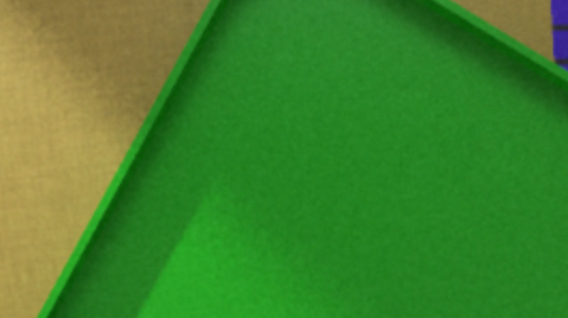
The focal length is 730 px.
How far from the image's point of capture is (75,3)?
32.1 centimetres

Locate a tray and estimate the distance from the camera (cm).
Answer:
[359, 274], 32.0 cm

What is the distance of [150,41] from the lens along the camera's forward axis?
1.052 ft

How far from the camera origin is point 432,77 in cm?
31.4

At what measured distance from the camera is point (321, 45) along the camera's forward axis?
0.315m
